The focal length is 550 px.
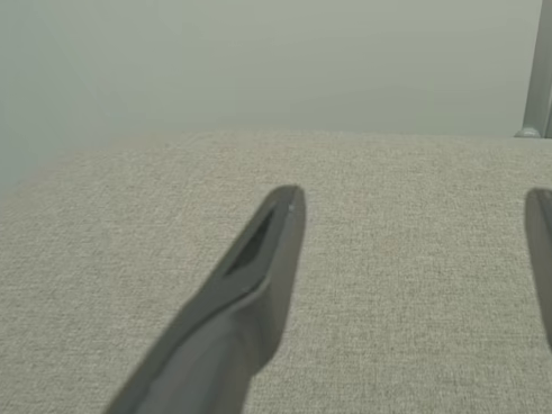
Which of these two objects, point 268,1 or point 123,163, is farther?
point 268,1

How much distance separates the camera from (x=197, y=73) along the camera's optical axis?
2.568 ft

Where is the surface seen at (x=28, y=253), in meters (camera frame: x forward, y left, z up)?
(0.365, 0.143, -0.027)

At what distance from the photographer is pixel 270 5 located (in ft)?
2.326

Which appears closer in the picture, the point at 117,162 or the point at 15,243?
the point at 15,243

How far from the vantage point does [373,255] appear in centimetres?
31.1

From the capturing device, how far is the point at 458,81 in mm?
710

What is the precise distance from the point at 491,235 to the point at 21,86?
0.738 meters

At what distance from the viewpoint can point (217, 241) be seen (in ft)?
1.123

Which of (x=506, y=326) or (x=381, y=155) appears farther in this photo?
(x=381, y=155)

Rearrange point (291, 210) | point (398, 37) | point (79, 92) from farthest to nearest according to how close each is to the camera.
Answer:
point (79, 92)
point (398, 37)
point (291, 210)

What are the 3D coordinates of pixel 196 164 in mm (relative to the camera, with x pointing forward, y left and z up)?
(434, 57, 32)

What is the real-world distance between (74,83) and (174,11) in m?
0.187

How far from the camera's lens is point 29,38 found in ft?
2.634

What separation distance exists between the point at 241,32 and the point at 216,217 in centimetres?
44.1

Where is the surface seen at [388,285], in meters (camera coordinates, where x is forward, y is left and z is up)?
(0.291, -0.060, -0.042)

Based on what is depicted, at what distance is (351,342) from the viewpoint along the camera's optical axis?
10.35 inches

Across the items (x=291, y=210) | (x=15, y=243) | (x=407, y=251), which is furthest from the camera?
(x=15, y=243)

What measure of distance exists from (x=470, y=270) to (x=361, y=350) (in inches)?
3.16

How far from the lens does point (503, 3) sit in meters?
0.643

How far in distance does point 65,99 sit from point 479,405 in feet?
2.499

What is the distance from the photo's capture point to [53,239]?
1.230 ft

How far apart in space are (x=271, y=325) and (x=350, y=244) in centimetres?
24.0
